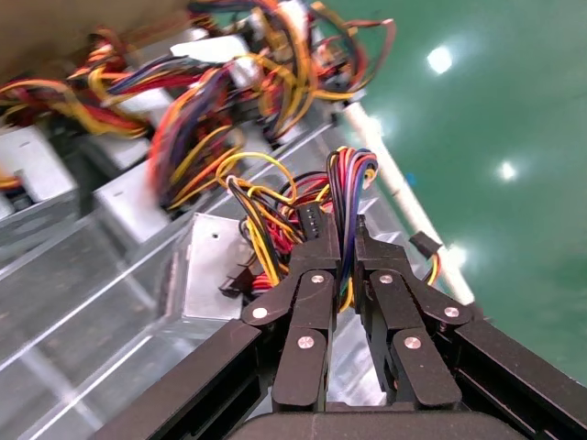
<question>Is the point at x=161, y=208 located more distant from the camera compared to the point at x=23, y=344?</question>
<answer>No</answer>
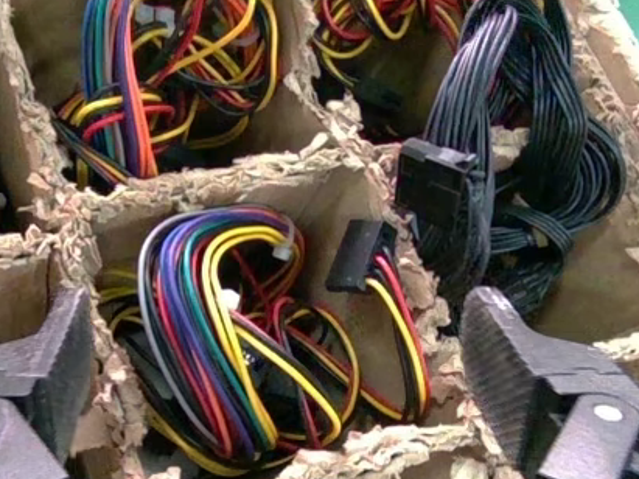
<question>Is the point at x=515, y=478 located more distant from the camera compared to the point at x=55, y=81?</question>
<answer>No</answer>
